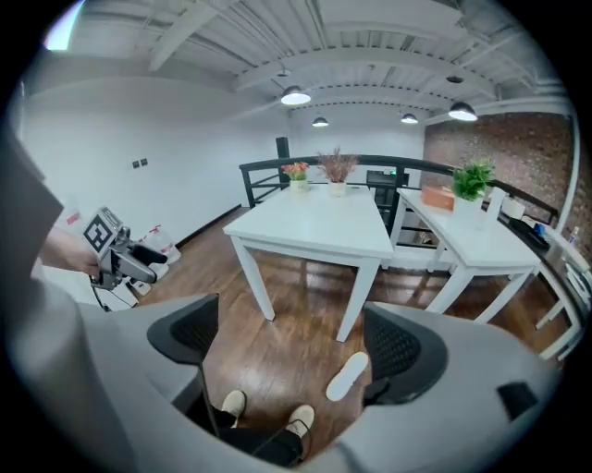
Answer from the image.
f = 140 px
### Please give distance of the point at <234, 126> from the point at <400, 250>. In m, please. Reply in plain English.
Approximately 3.70m.

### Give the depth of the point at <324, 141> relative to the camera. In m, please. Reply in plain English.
5.01m or so.

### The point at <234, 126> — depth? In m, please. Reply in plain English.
About 2.47m.

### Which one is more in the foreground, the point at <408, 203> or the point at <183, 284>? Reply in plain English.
The point at <408, 203>, by the look of it.

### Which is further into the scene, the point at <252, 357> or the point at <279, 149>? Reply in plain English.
The more distant is the point at <279, 149>.

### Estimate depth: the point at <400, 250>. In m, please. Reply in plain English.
I'd estimate 1.23m.

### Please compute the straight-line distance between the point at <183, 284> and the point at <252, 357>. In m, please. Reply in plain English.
The distance is about 1.12m.

